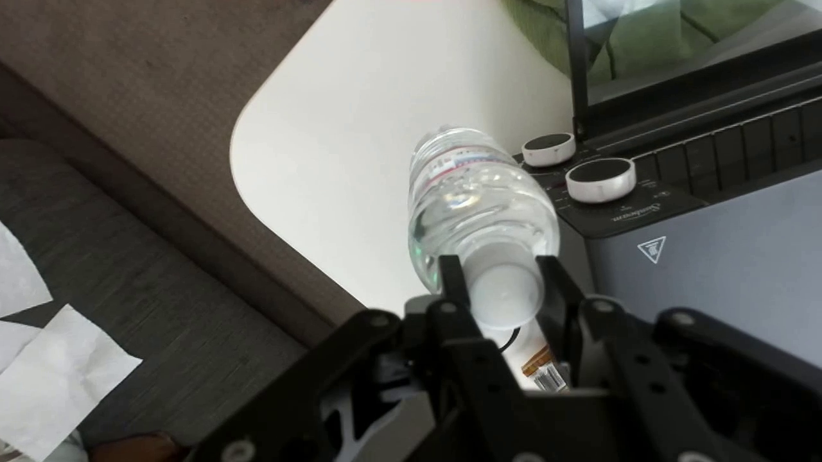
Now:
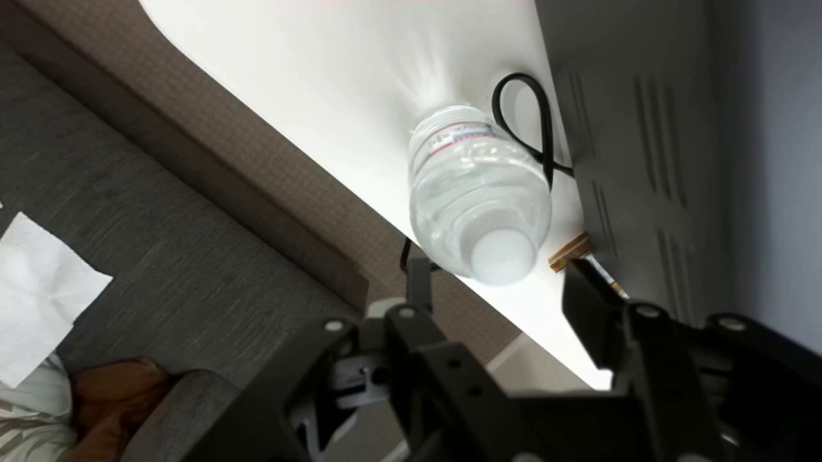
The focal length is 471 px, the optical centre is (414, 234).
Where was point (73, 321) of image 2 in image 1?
[100, 399]
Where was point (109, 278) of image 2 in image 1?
[139, 361]
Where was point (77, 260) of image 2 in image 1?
[112, 345]
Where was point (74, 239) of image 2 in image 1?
[112, 327]
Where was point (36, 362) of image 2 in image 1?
[61, 437]
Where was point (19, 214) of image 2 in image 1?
[66, 306]
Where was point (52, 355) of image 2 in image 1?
[75, 431]
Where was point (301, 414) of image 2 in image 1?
on the gripper
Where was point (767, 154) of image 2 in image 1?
hidden
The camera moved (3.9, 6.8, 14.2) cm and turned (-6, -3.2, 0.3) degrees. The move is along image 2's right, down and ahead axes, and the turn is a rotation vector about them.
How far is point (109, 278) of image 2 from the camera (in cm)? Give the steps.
Same point in image 1: (139, 361)
Lens distortion: small
With the camera's turn undone = (139, 361) rotated by (6, 3.2, -0.3) degrees = (179, 308)
Disparity in x = 179 - 109 = 70 px
Pixels from centre = 179 - 414 = -235 px
Depth = (focal length × move right - pixels from centre × move ahead) / disparity = (471 × 3.9 - (-235) × 14.2) / 70 = (1836.9 - (-3337)) / 70 = 5173.9 / 70 = 73.9 cm
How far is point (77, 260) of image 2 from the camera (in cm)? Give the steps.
Same point in image 1: (112, 345)
Lens distortion: small
With the camera's turn undone = (112, 345) rotated by (6, 3.2, -0.3) degrees = (153, 293)
Disparity in x = 153 - 77 = 76 px
Pixels from centre = 153 - 414 = -261 px
Depth = (focal length × move right - pixels from centre × move ahead) / disparity = (471 × 3.9 - (-261) × 14.2) / 76 = (1836.9 - (-3706.2)) / 76 = 5543.1 / 76 = 72.9 cm
